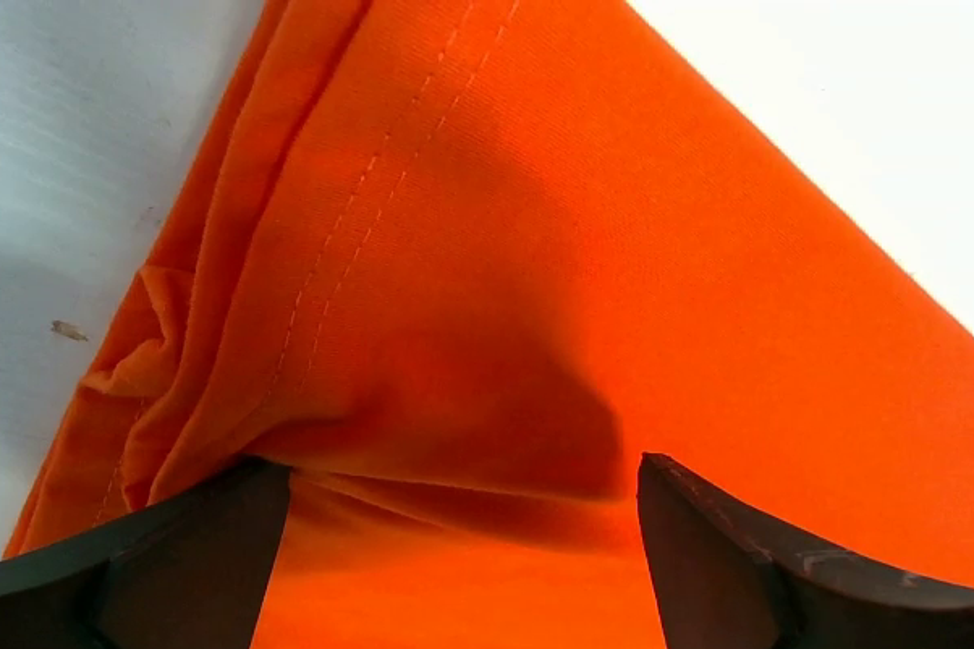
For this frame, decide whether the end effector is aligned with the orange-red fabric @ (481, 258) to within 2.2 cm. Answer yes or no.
No.

